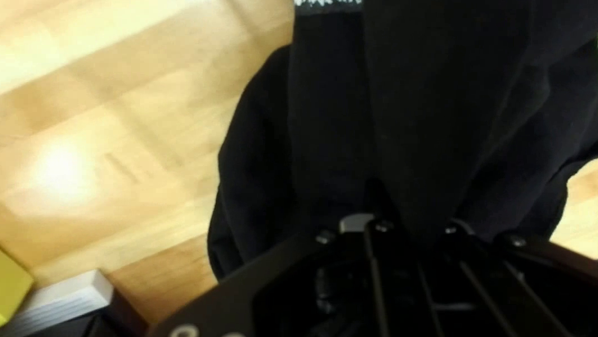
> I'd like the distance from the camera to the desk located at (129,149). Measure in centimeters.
26.6 cm, roughly.
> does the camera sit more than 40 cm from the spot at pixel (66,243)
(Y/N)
N
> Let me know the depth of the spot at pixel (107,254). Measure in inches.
Roughly 11.9 in from the viewpoint.
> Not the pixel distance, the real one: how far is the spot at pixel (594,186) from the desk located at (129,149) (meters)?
About 0.333 m, straight-line.
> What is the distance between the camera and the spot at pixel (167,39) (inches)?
It's 9.3 in away.
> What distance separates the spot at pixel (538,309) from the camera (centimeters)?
That's 8.4 cm.
